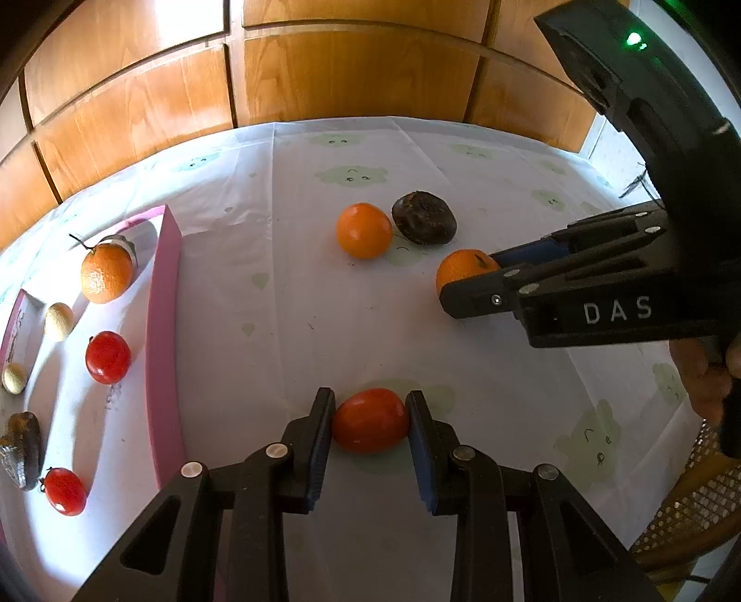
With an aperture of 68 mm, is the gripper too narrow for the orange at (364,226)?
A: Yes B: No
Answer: B
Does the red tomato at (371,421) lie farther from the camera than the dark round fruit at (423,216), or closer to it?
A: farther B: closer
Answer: B
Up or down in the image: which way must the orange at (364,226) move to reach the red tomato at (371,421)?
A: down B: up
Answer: A
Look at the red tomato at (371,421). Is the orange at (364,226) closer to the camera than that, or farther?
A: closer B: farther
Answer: B
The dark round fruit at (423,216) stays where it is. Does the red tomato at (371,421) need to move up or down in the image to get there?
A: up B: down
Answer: A
